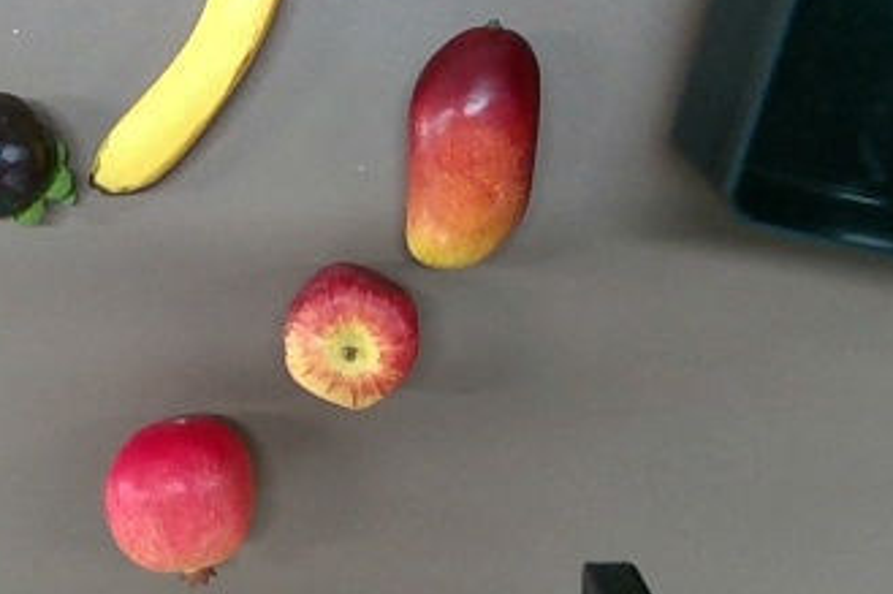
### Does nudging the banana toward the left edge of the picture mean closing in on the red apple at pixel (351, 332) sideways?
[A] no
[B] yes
[A]

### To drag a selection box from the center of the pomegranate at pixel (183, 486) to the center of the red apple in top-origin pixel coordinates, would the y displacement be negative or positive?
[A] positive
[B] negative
[B]

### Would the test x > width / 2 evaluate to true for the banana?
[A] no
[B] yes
[A]

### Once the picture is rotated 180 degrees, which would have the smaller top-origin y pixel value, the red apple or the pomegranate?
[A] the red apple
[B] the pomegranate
[B]

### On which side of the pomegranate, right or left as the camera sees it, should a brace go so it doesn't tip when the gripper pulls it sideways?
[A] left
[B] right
[B]

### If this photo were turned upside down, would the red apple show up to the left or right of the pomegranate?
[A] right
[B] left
[B]

